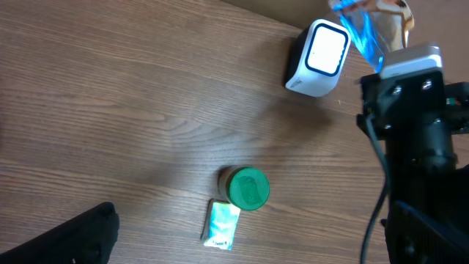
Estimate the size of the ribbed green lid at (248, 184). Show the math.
Real span ≈ 6.4 cm
Opposite edges: (248, 167), (248, 210)
Apparent span = 210 - 167 = 43 px
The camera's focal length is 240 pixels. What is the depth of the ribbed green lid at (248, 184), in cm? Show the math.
Depth = focal length × real span / apparent span = 240 × 6.4 / 43 = 35.7 cm
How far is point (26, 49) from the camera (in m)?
0.382
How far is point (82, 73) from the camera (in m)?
0.400
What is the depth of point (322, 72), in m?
0.448
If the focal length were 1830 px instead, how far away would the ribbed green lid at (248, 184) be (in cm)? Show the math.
Depth = focal length × real span / apparent span = 1830 × 6.4 / 43 = 272.4 cm
